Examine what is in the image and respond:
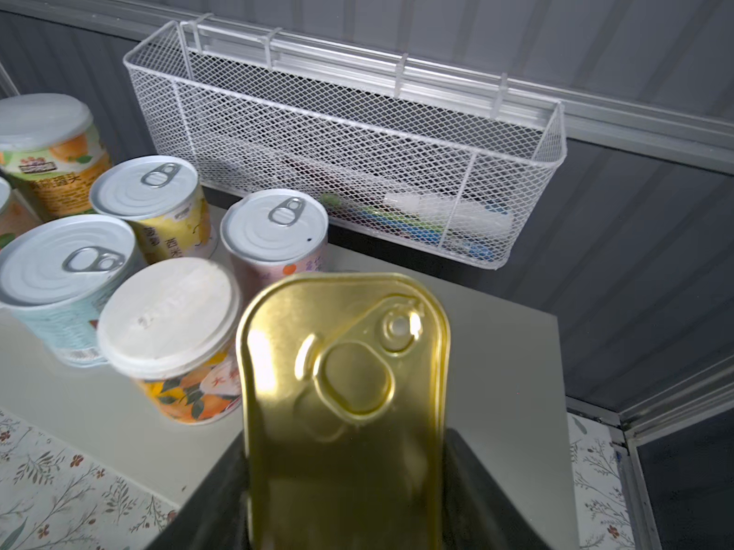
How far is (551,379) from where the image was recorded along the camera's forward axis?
0.236 m

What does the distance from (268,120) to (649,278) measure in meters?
0.484

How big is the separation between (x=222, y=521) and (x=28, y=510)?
2.008ft

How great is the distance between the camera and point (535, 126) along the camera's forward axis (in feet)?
0.994

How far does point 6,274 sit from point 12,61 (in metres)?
0.542

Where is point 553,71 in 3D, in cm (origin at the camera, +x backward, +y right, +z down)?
(-29.4, 17.1, -17.7)

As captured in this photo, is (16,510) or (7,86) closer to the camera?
(16,510)

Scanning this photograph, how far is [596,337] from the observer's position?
51.4 centimetres

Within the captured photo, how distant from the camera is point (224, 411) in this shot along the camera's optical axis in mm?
189

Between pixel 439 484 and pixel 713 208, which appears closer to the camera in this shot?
pixel 439 484

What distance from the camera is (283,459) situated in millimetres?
79

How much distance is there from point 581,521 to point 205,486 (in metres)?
0.625

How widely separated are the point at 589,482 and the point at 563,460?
0.446 metres

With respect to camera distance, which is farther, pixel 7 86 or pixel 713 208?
pixel 7 86

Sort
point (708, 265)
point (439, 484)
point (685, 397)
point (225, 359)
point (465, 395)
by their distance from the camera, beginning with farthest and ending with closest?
point (685, 397), point (708, 265), point (465, 395), point (225, 359), point (439, 484)

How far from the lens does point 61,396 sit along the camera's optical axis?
0.189m

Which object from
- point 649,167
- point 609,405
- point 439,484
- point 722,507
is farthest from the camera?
point 609,405

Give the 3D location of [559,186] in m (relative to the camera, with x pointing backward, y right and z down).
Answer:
(-0.367, 0.218, -0.095)

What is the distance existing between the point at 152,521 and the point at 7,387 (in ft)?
1.160

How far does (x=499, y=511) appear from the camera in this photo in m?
0.064

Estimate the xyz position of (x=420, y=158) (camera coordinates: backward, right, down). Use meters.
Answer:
(-0.249, 0.041, -0.087)

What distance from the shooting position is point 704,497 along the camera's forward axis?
486 millimetres

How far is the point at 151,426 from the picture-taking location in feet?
0.608
